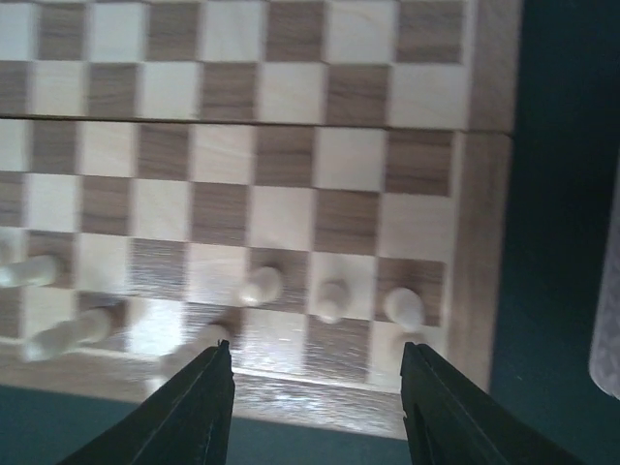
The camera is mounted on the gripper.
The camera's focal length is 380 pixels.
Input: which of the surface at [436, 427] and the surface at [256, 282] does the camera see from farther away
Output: Of the surface at [436, 427] and the surface at [256, 282], the one sitting further away is the surface at [256, 282].
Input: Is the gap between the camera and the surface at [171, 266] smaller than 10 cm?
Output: no
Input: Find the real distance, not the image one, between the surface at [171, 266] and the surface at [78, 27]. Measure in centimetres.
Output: Between the surface at [171, 266] and the surface at [78, 27], the distance is 13.1 cm.
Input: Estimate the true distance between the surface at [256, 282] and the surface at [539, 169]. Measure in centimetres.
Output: From the surface at [256, 282] to the surface at [539, 169] it is 14.8 cm.
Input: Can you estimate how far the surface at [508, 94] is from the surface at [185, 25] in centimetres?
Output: The distance from the surface at [185, 25] to the surface at [508, 94] is 15.4 cm.
